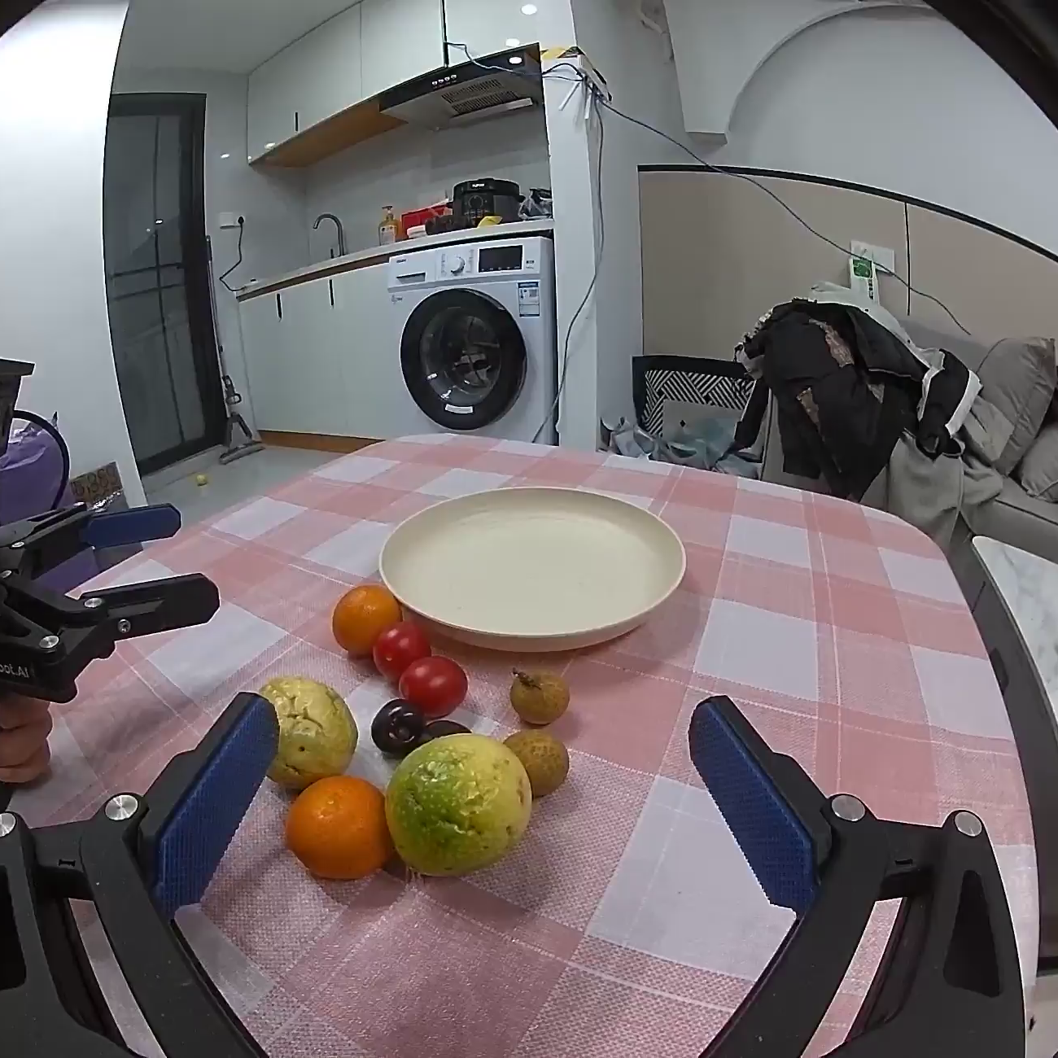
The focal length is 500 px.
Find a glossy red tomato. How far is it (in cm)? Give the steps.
Location: (435, 684)
Edges: (409, 666), (460, 703)
Size in pixels = sqrt((460 - 409)^2 + (703 - 666)^2) = 63 px
Actual size ≈ 2.8 cm
Distance from the camera = focal length * actual size / size in pixels = 500 * 2.8 / 63 = 22.2 cm
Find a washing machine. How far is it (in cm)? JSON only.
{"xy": [471, 310], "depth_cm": 149.1}
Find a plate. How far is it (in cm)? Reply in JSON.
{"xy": [503, 567], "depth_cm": 33.6}
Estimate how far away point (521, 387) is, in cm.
158.4
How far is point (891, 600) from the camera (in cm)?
27.9
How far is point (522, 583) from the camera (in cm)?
31.9
